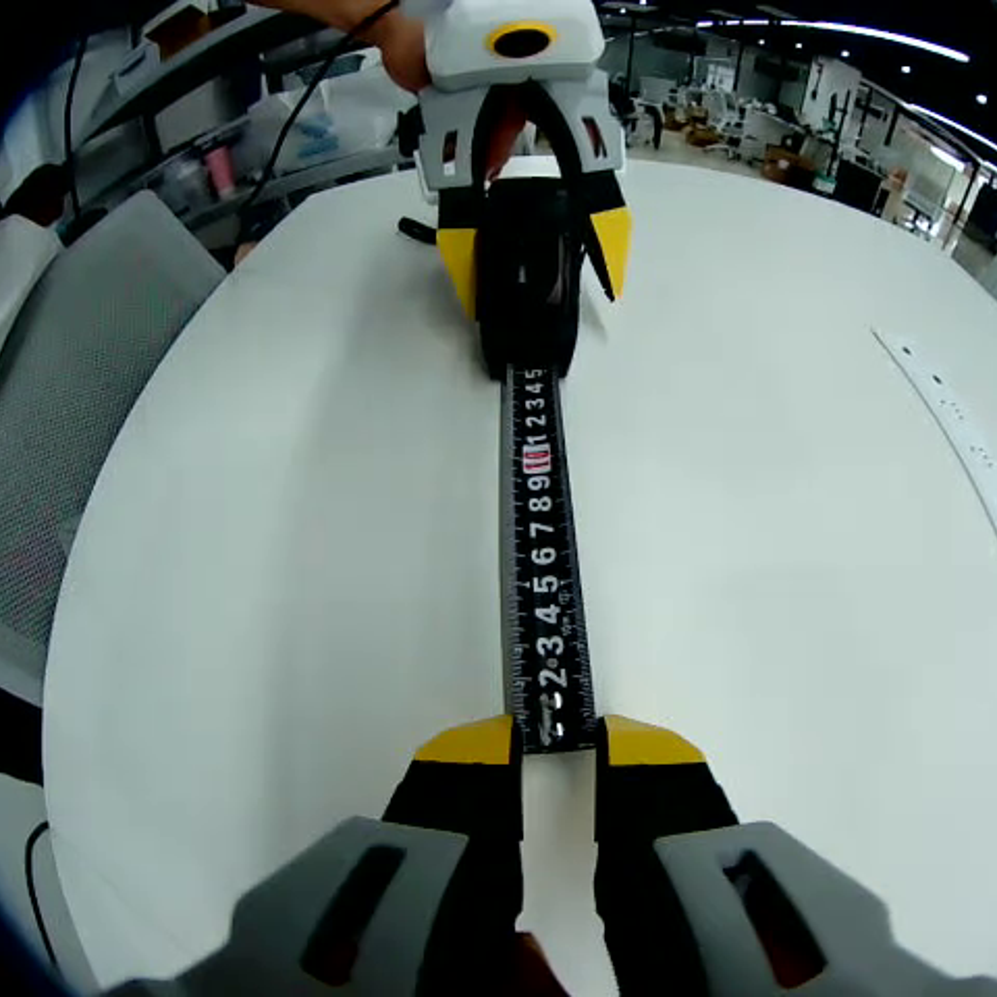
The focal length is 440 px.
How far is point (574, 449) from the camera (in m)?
0.184
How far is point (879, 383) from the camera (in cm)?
22.9
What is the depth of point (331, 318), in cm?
23.7
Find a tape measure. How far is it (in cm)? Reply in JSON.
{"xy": [553, 711], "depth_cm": 11.3}
